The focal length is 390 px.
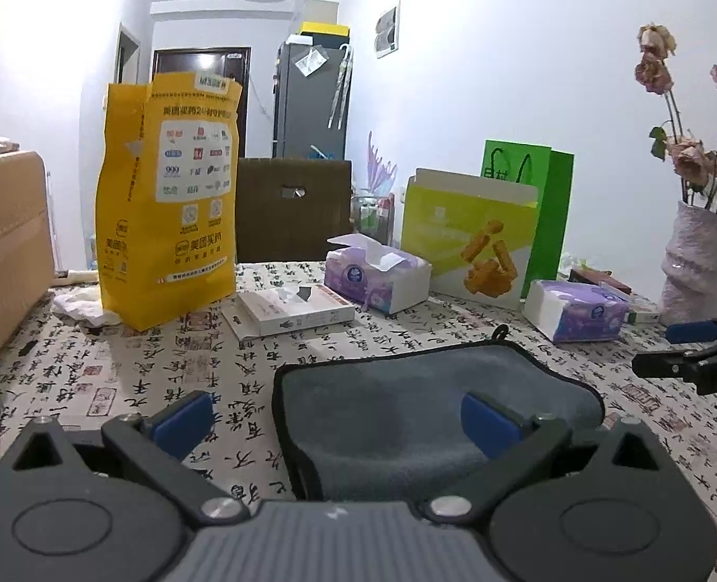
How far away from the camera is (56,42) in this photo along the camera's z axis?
1611 millimetres

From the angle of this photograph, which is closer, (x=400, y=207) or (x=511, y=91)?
(x=511, y=91)

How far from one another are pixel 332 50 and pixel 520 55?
6.911 feet

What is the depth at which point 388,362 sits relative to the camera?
406 millimetres

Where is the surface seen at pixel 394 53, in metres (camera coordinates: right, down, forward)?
(0.226, -1.406, 2.005)

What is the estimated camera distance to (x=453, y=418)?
12.42 inches

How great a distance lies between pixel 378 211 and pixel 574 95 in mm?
1316

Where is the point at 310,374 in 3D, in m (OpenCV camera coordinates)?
(-0.045, 0.079, 0.365)

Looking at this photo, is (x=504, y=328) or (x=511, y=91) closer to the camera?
(x=504, y=328)

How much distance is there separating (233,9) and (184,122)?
14.616 ft

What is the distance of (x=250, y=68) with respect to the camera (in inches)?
156.02

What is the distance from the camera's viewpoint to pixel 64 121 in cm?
185.0

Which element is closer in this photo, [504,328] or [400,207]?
[504,328]

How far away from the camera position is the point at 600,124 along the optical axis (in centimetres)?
82.7

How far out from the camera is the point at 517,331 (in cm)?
52.1

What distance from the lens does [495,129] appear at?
127.2 centimetres

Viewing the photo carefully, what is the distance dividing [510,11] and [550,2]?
0.21 meters

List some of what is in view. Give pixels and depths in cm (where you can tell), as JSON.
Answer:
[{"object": "flower vase", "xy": [697, 263]}, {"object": "yellow bag", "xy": [167, 200], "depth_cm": 38.8}, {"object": "flat white box", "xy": [287, 310], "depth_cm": 47.0}, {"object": "grey towel", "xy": [423, 399], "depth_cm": 34.4}, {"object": "calligraphy-print tablecloth", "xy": [130, 368], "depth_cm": 35.4}]
